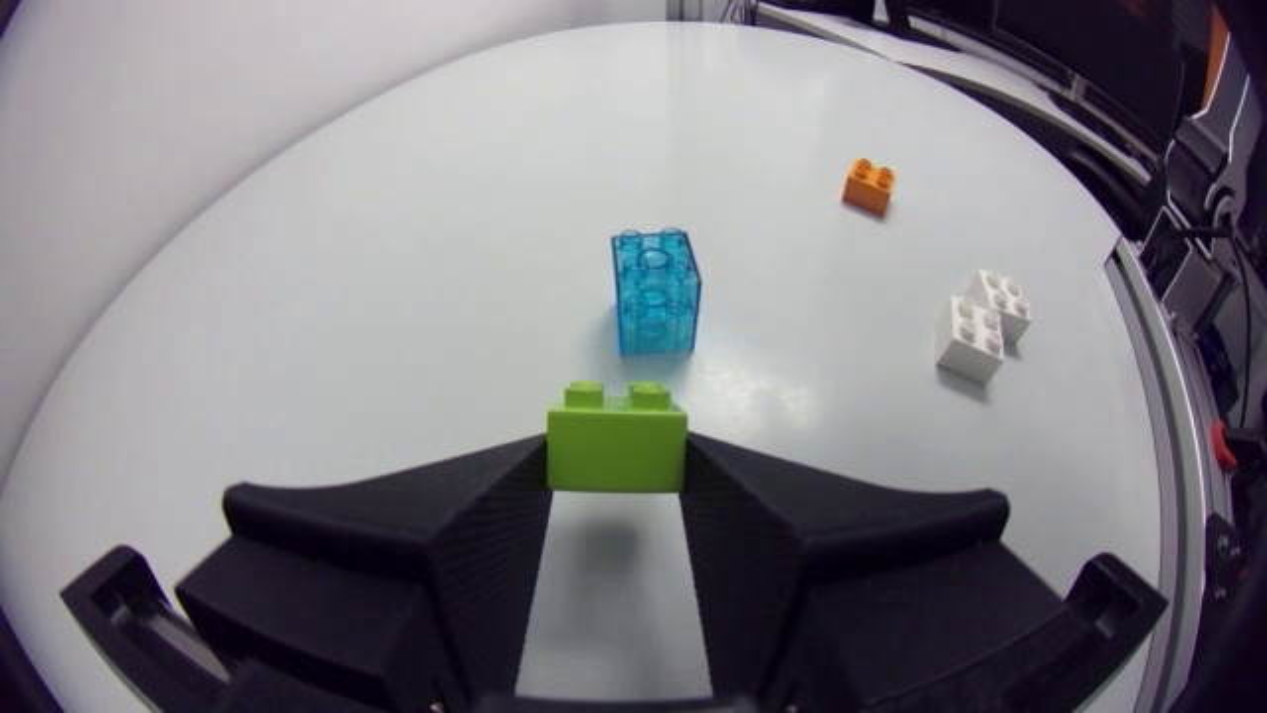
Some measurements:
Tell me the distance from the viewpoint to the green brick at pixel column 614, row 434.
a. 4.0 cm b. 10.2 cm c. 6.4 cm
b
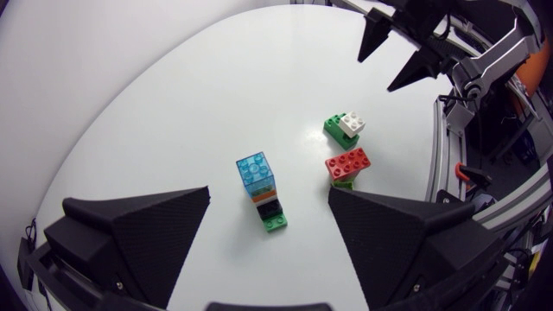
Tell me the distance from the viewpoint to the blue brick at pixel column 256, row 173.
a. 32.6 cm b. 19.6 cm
b
